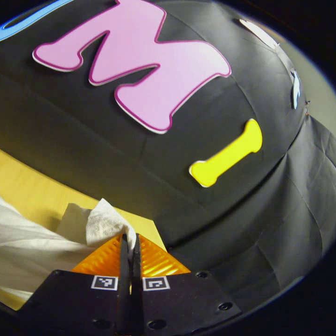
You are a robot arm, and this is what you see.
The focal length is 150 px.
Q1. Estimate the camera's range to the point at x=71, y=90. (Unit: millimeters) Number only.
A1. 194

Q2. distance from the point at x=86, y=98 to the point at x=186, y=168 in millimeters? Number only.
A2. 307

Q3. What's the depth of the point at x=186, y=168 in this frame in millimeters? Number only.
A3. 408

